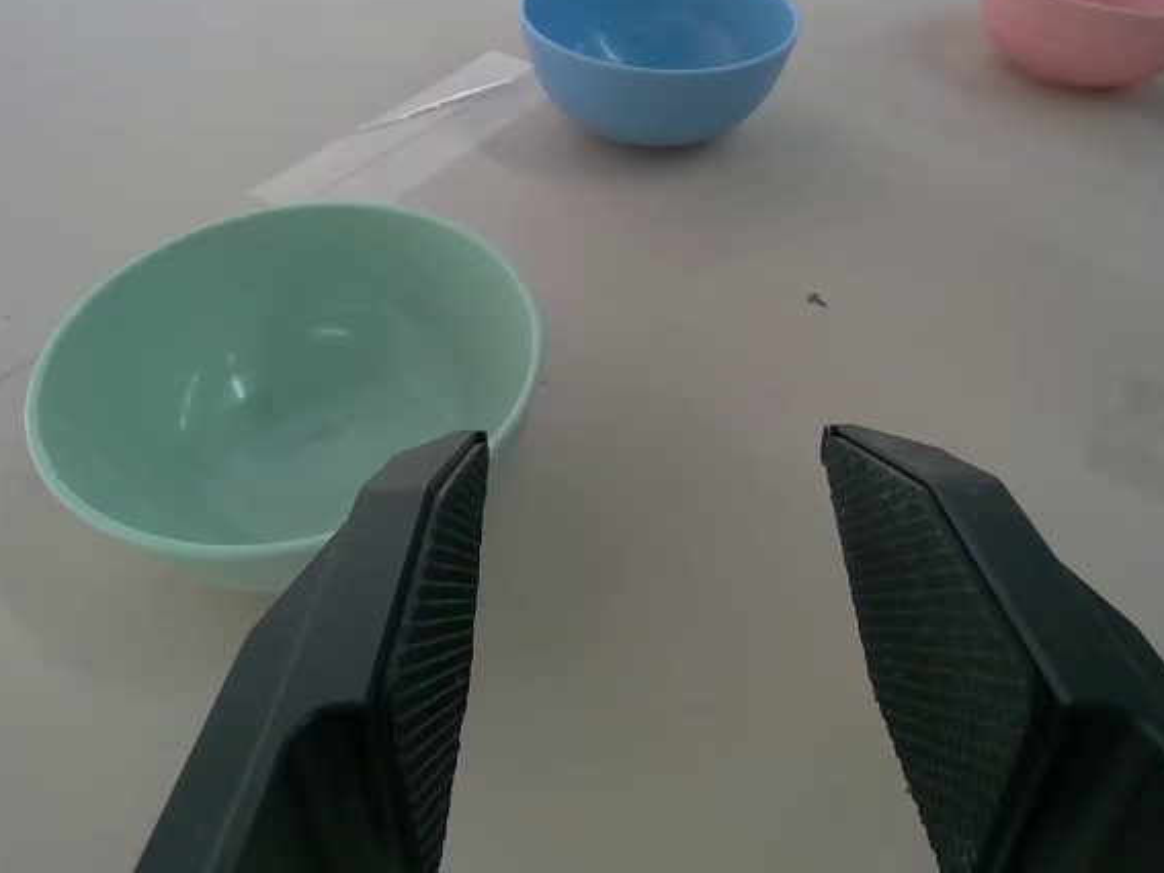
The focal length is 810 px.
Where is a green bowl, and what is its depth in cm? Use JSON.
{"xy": [226, 390], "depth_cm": 26.7}
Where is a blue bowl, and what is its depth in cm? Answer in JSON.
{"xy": [658, 52], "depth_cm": 44.1}
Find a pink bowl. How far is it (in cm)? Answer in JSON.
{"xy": [1087, 7], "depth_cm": 40.2}
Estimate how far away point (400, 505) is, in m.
0.076
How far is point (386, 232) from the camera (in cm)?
27.6
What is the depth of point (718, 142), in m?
0.407
